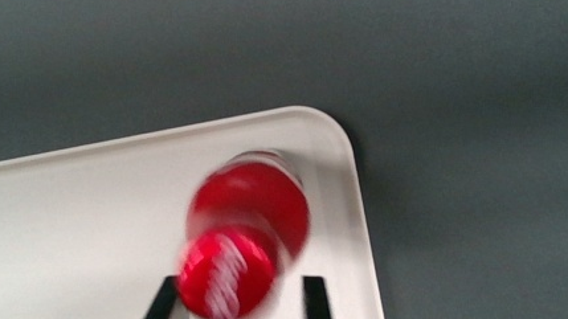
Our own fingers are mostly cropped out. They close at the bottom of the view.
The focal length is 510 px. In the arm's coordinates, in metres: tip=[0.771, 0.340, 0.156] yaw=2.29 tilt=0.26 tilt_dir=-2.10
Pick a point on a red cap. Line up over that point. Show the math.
Red cap: at (229, 266)
Going straight down, the gripper lands at: (237, 304)
Offset right in the picture ≈ 0.000 m
Offset up in the picture ≈ 0.014 m
Picture right, in the arm's axes = (cos(yaw), sin(yaw)) = (cos(2.29), sin(2.29)) = (-0.659, 0.752)
Picture up, in the arm's axes = (-sin(yaw), cos(yaw)) = (-0.752, -0.659)
Move = offset right * picture right + offset up * picture up = 0.000 * (-0.659, 0.752) + 0.014 * (-0.752, -0.659) = (-0.011, -0.009) m
New position = tip + move = (0.771, 0.340) + (-0.011, -0.009) = (0.760, 0.331) m
Length of the move = sqrt((-0.011)^2 + (-0.009)^2) = 0.014 m
Lined up already (within 0.02 m)? 0.014 < 0.02, so yes
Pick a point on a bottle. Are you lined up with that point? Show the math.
Bottle: at (246, 213)
Going straight down, the gripper lands at: (237, 304)
Offset right in the picture ≈ 0.002 m
Offset up in the picture ≈ 0.026 m
Picture right, in the arm's axes = (cos(yaw), sin(yaw)) = (cos(2.29), sin(2.29)) = (-0.659, 0.752)
Picture up, in the arm's axes = (-sin(yaw), cos(yaw)) = (-0.752, -0.659)
Move = offset right * picture right + offset up * picture up = 0.002 * (-0.659, 0.752) + 0.026 * (-0.752, -0.659) = (-0.021, -0.016) m
New position = tip + move = (0.771, 0.340) + (-0.021, -0.016) = (0.750, 0.324) m
Length of the move = sqrt((-0.021)^2 + (-0.016)^2) = 0.026 m
Lined up (within 0.02 m)? 0.026 >= 0.02, so no
